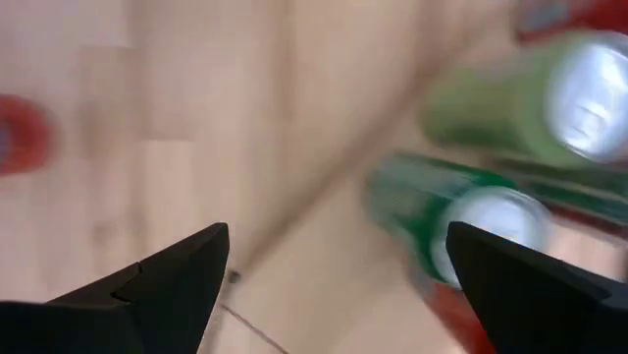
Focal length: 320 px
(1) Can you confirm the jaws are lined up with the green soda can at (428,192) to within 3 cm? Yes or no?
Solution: No
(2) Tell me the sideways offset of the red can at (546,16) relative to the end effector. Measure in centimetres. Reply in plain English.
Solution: 15.3 cm right, approximately.
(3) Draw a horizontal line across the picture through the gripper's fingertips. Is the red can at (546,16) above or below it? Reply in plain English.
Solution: The red can at (546,16) appears above the gripper's fingertips in the picture.
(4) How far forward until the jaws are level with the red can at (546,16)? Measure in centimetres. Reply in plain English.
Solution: Approx. 15.1 cm.
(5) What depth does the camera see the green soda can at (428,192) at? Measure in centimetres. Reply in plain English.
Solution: I'd say 17.1 cm.
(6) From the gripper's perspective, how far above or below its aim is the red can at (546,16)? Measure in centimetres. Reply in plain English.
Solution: Go 8.5 cm up.
